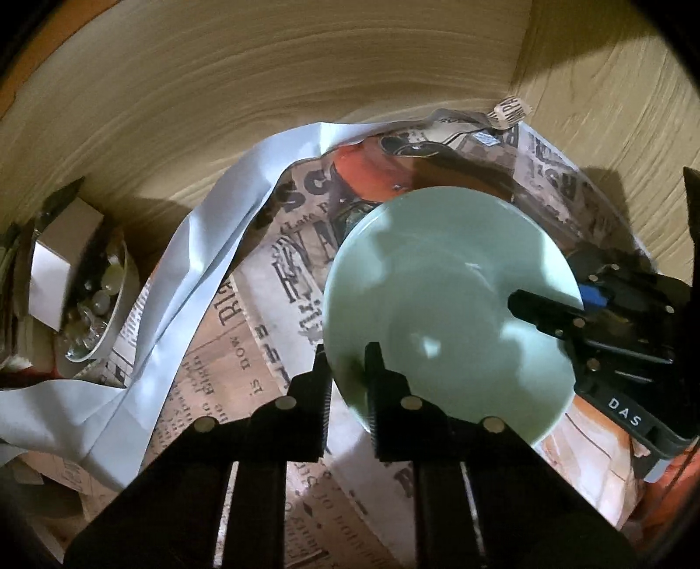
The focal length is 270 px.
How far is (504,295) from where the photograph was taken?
5.93 inches

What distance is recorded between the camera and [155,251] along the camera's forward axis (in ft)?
0.64

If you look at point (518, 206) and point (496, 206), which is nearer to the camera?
point (496, 206)

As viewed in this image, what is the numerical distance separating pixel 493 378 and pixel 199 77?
0.26 metres

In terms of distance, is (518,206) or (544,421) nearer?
(544,421)

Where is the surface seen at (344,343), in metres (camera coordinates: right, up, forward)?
(-0.002, -0.027, 0.116)

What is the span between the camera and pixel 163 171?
154 mm

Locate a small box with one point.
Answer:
[61,262]

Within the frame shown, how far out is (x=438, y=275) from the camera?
0.16 m

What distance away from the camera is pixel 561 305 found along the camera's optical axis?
4.26 inches

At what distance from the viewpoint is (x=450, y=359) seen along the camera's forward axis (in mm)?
145

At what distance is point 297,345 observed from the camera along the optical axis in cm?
15.4

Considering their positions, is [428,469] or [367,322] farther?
[367,322]

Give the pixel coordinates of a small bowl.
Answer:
(109, 315)

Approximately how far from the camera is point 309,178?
0.708 feet

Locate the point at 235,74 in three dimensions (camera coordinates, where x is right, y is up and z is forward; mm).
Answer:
(-74, 135, 124)

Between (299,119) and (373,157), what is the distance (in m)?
0.08

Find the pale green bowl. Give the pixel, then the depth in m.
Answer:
[450,307], 0.153 m

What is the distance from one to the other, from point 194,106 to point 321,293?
0.16 metres

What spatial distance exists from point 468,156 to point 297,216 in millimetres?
178
